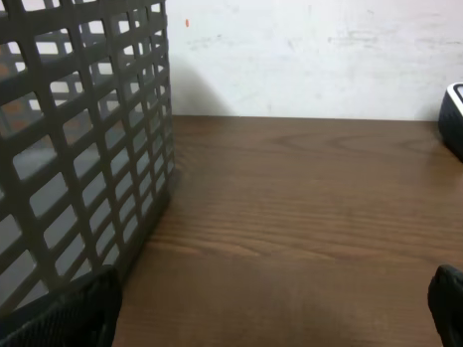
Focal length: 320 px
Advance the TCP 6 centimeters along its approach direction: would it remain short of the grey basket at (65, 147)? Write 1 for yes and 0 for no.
1

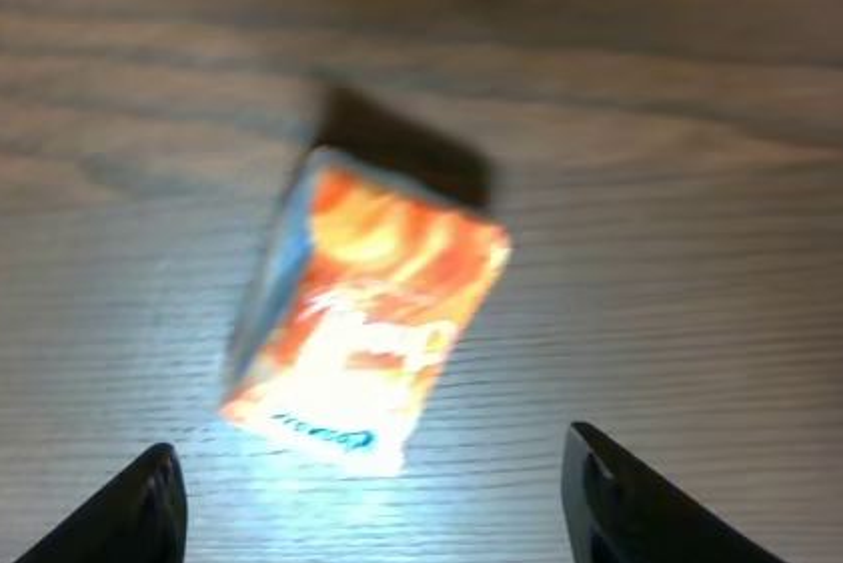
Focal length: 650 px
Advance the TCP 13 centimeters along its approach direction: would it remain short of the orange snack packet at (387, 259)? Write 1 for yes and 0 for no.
0

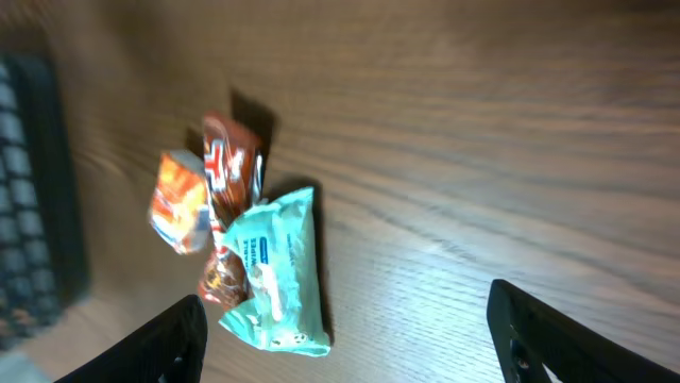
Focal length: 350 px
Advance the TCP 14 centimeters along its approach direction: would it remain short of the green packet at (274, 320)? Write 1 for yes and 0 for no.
0

